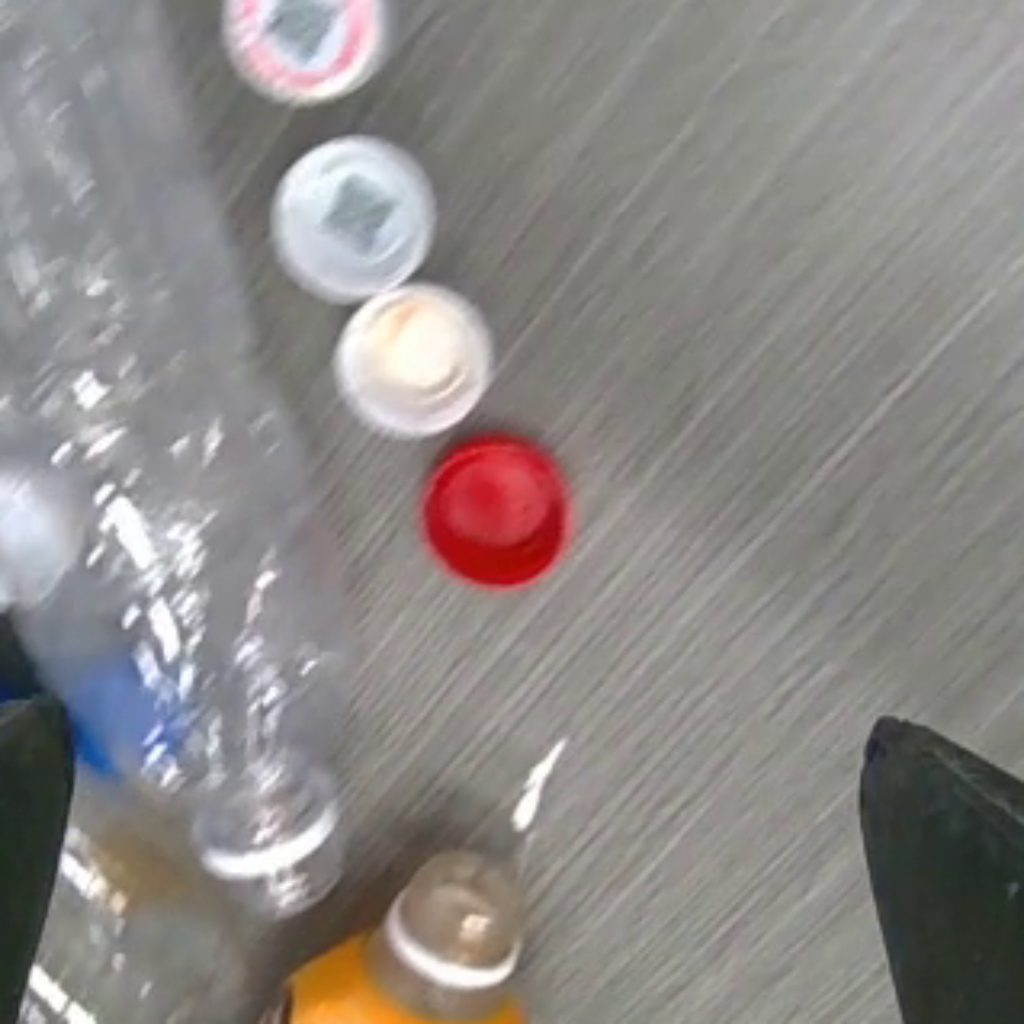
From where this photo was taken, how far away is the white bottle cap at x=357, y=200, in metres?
It's about 0.273 metres away.
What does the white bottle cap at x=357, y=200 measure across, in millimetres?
Somewhere near 31 millimetres.
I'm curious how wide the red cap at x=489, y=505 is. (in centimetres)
Looks like 3.1 centimetres.
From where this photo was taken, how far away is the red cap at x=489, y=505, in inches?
Somewhere near 11.8 inches.
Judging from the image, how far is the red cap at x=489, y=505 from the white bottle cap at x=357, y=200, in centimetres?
Around 7.0 centimetres, point to point.
